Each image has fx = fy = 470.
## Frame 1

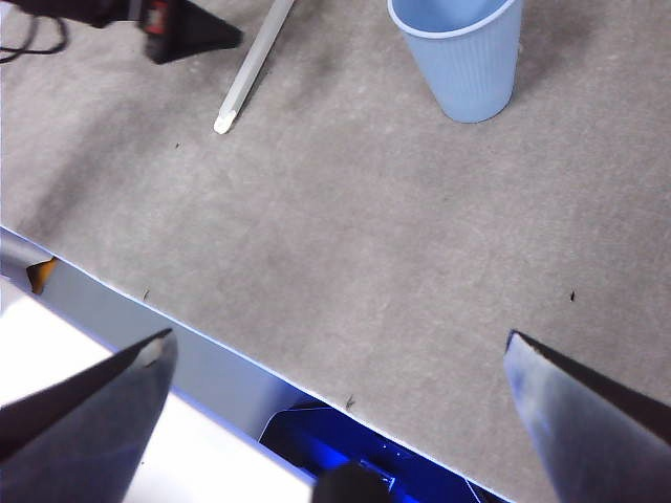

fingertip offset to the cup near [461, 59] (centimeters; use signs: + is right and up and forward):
7.3, 7.6, 20.0
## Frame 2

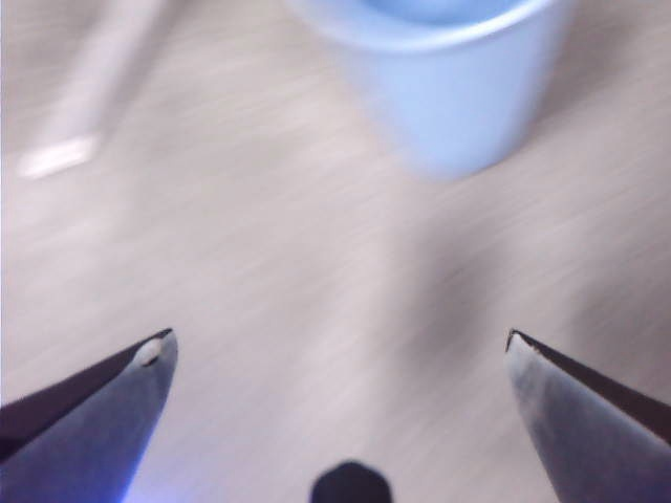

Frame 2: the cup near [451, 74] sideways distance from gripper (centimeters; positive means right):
3.6
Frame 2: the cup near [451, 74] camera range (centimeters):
15.7
